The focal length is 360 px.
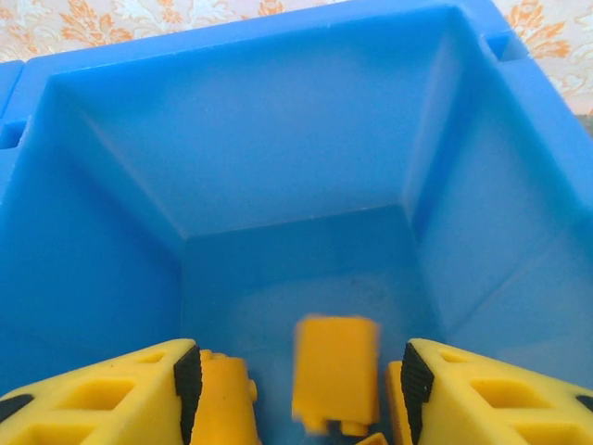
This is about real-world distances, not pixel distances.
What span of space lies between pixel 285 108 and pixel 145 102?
5.0 centimetres

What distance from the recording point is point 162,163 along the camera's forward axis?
0.15 metres

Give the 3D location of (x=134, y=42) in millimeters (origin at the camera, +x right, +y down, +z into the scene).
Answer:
(-55, -59, 119)

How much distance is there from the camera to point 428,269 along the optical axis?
0.579ft

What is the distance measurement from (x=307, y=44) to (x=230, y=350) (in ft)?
0.45

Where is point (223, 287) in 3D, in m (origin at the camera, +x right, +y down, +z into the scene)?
(-0.040, 0.036, 0.189)

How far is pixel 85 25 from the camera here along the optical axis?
0.26 metres

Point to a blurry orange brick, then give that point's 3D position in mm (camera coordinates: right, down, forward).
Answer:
[335,372], at (14, 60, 142)

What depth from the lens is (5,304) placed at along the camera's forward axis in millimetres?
86

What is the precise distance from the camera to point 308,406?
0.451 feet

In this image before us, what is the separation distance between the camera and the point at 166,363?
0.07 m

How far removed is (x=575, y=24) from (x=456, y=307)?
16.9 centimetres

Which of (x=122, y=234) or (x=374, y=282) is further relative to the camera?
(x=374, y=282)

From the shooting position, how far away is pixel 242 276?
0.627 ft

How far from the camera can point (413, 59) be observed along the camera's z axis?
125mm

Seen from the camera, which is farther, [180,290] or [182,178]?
[180,290]
